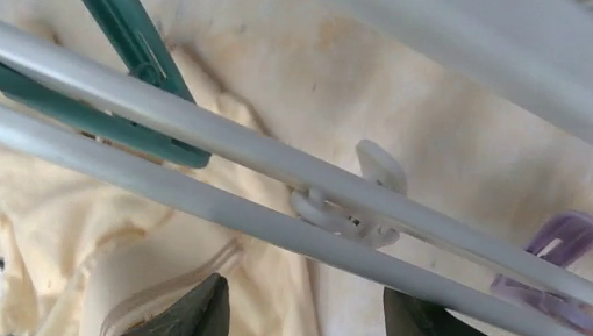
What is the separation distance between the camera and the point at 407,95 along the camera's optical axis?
0.203 metres

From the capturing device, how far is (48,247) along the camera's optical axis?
0.218m

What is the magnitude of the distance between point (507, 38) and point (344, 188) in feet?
0.173

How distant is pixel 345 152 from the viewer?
21.5cm

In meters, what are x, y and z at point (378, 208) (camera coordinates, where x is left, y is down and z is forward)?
(-0.016, 0.008, 0.099)

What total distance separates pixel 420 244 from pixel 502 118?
2.39 inches

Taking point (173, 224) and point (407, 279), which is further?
point (173, 224)

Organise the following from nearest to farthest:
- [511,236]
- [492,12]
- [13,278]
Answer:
[492,12] → [511,236] → [13,278]

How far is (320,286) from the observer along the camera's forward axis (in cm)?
22.7

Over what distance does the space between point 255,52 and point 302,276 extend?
9.9 centimetres

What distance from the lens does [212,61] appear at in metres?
0.231

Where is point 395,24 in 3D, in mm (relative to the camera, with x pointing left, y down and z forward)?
(-22, -32, 115)

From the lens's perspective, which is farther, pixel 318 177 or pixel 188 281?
pixel 188 281

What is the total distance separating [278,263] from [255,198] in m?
0.031

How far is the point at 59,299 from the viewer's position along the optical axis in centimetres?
20.9

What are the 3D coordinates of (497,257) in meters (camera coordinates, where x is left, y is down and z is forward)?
(-0.043, 0.019, 0.104)

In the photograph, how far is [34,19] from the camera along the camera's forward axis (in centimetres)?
26.4

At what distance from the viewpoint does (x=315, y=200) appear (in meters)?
0.102

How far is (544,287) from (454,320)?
0.026 metres

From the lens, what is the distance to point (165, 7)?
0.776 ft

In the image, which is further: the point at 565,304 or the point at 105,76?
the point at 565,304

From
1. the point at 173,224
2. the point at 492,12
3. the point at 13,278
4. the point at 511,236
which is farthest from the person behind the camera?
the point at 13,278

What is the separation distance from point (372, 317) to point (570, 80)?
0.140 m
